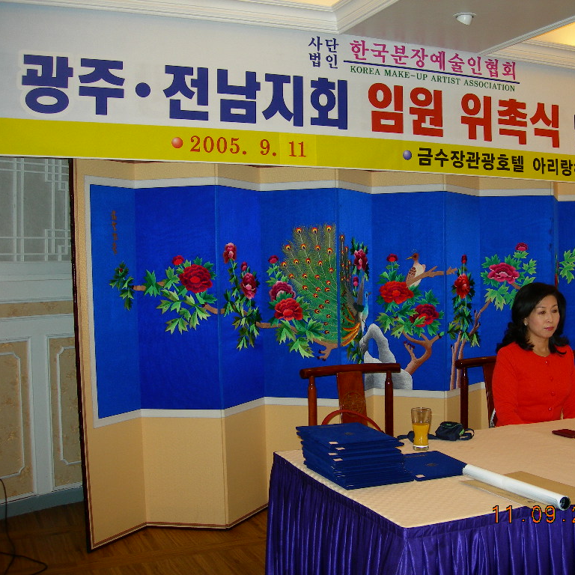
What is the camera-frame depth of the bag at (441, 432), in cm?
315.5
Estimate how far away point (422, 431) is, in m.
2.953
